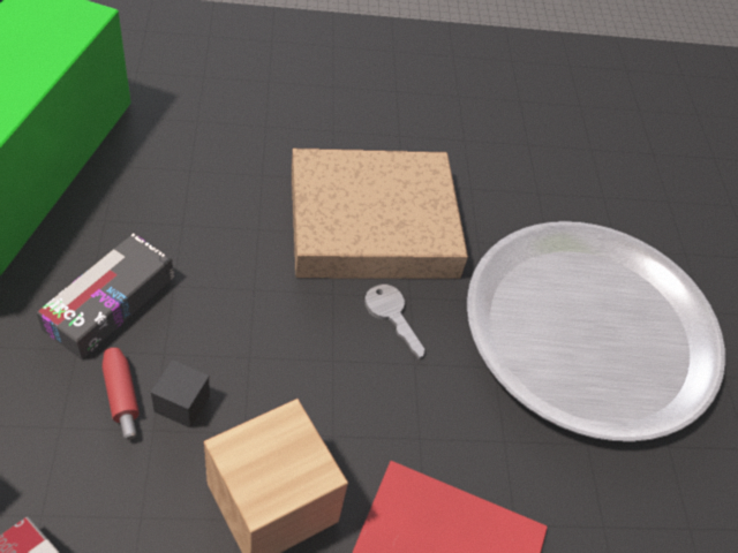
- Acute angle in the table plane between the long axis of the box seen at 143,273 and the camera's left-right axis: 55°
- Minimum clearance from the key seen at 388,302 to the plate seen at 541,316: 25 mm
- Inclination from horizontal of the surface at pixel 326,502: 90°
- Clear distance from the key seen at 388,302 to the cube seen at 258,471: 78 mm
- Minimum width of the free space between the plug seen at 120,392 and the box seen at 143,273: 9 mm
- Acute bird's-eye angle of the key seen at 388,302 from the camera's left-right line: 52°
